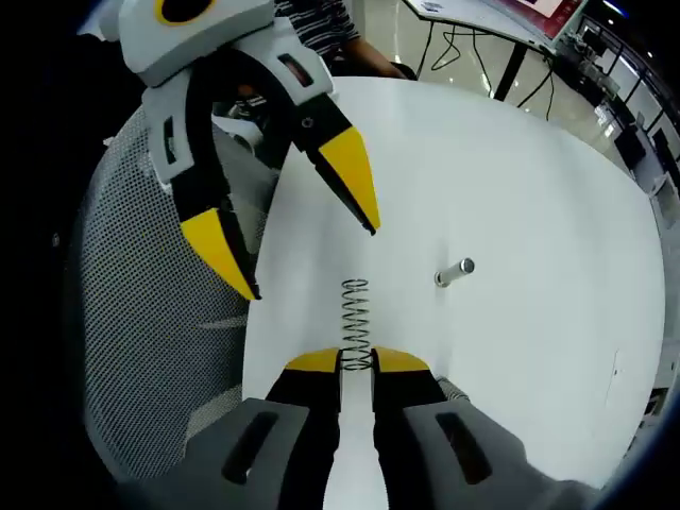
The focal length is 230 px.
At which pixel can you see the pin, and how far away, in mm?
(454, 272), 162 mm

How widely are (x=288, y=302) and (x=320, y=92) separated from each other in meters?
0.178

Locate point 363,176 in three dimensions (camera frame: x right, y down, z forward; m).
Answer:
(0.008, -0.036, 0.103)

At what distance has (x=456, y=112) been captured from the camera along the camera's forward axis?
0.265m

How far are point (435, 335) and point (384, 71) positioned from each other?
75.0 centimetres

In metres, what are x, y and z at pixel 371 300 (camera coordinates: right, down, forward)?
(0.021, 0.042, 0.202)

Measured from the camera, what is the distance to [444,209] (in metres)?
0.222

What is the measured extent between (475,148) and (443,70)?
1.620 metres

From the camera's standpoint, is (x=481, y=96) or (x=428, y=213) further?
(x=481, y=96)

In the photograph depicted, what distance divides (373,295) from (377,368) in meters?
0.117

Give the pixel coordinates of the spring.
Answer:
[356,312]

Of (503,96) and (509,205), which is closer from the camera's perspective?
(509,205)

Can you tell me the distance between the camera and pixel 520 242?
0.204 meters

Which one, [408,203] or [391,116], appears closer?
[408,203]

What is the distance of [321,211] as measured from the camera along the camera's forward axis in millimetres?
232

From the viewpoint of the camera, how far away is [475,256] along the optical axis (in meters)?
0.205

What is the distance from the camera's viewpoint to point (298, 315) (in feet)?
0.668

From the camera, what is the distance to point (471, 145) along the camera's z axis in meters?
0.245

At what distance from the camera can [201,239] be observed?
0.290ft
